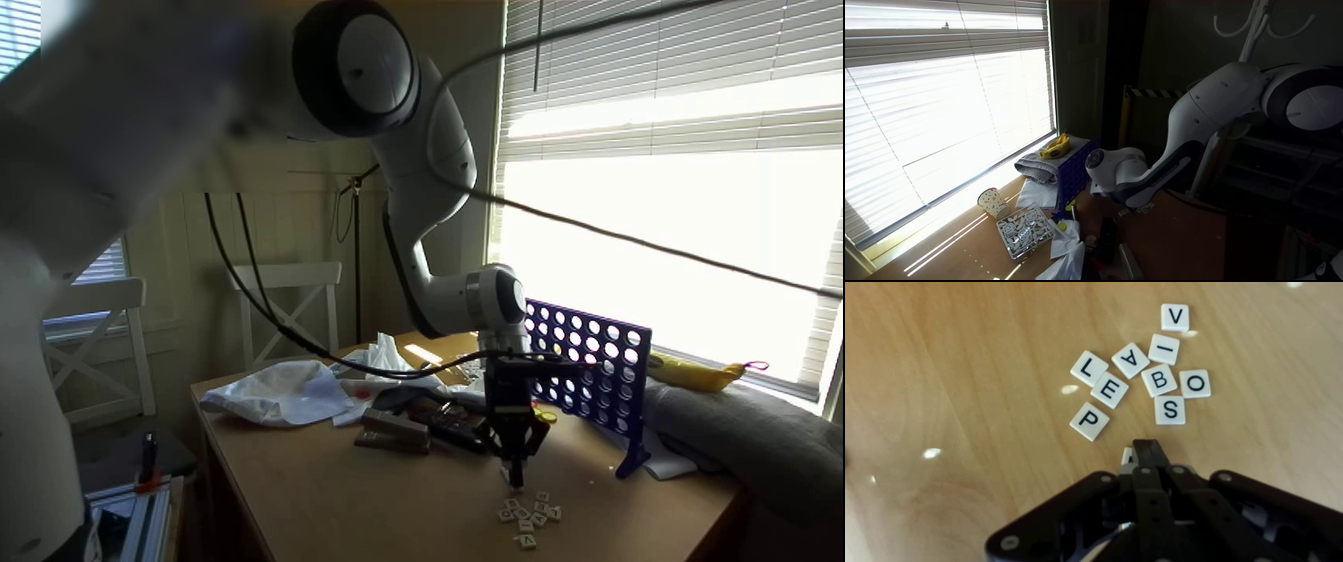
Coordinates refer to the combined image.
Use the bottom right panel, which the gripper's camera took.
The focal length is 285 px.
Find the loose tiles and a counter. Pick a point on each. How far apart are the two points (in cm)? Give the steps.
Loose tiles: pixel (1138, 365), depth ≈ 18.7 cm
Counter: pixel (961, 379), depth ≈ 18.4 cm
Difference in the image plane ≈ 11.5 cm
Depth difference = 18.7 − 18.4 = 0.3 cm
Total distance = √(difference in the image plane² + depth difference²) = √(11.5² + 0.3²) = 11.5 cm
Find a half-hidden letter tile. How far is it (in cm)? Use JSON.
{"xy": [1126, 455], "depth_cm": 17.9}
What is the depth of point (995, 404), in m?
0.182
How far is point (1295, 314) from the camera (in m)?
0.206
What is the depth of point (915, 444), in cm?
17.5
